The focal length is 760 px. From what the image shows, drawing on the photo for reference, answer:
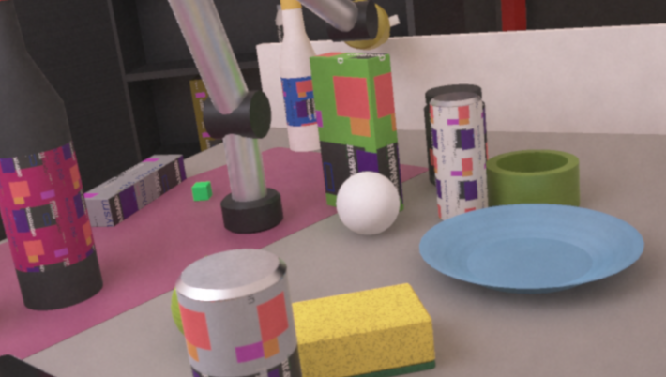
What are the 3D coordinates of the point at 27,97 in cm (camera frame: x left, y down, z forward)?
(26.9, -8.1, 66.4)

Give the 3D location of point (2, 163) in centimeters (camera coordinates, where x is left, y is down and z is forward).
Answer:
(29.4, -2.2, 67.1)

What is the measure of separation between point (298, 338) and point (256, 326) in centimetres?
10.4

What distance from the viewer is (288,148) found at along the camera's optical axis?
1196 mm

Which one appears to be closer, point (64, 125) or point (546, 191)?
point (64, 125)

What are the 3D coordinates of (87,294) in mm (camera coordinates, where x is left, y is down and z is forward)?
(235, 101, 727)

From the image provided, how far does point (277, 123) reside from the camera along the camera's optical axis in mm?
1410

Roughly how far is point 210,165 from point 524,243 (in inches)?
22.47

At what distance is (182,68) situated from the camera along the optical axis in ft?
6.52

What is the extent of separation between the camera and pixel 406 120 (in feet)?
4.18

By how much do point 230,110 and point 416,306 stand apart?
353 mm

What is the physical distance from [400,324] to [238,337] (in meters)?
0.14

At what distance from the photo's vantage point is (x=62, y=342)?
0.65m

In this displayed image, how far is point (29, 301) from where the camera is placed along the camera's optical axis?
2.353ft

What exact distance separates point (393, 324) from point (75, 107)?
1.57 meters

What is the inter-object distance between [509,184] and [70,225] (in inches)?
17.34

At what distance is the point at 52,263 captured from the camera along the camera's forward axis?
2.299 feet

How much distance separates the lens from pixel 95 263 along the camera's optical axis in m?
0.74

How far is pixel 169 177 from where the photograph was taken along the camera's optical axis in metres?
1.05

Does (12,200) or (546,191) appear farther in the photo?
(546,191)
